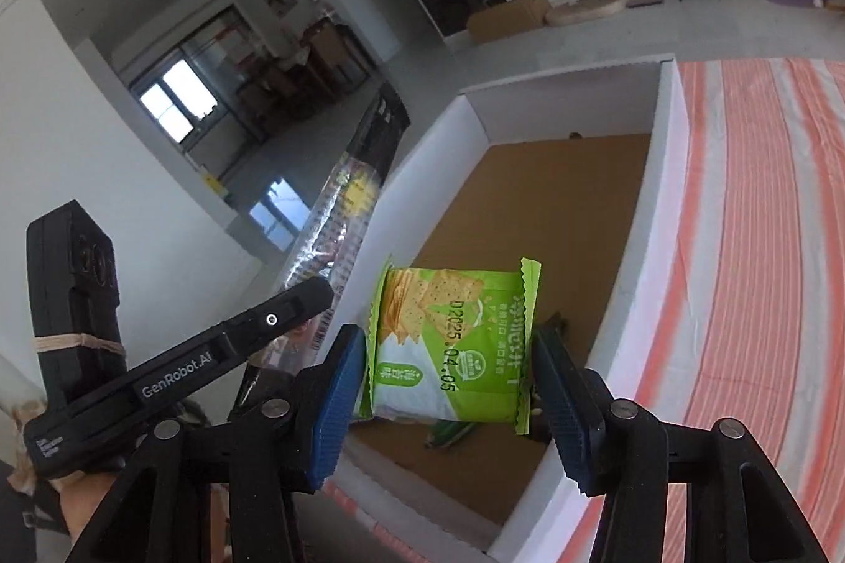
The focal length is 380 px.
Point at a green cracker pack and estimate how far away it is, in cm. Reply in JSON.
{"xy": [454, 346], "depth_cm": 11.3}
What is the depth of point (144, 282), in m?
1.496
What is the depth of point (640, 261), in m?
0.210
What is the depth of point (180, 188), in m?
1.615
